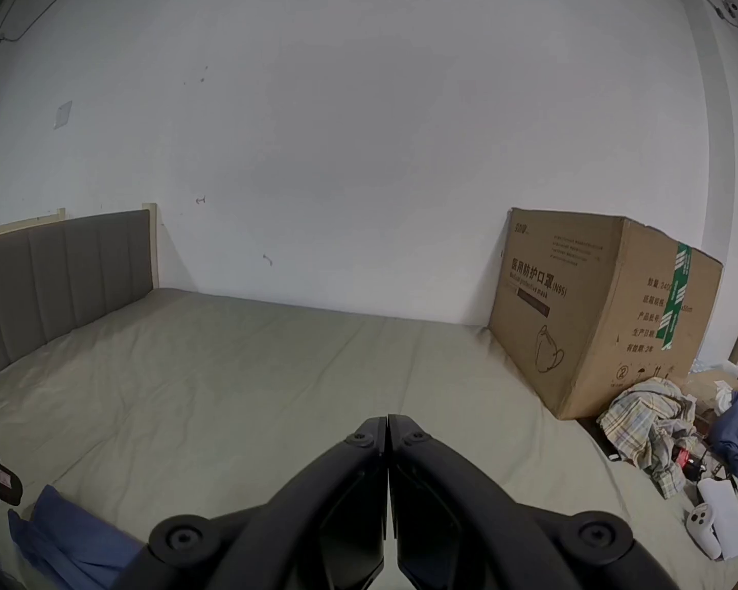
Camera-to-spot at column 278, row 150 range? Approx. 1000 mm.
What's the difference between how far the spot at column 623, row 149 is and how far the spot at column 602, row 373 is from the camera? Approx. 338 mm.
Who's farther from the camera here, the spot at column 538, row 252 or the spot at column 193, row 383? The spot at column 538, row 252.
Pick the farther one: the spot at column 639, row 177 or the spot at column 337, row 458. The spot at column 639, row 177.
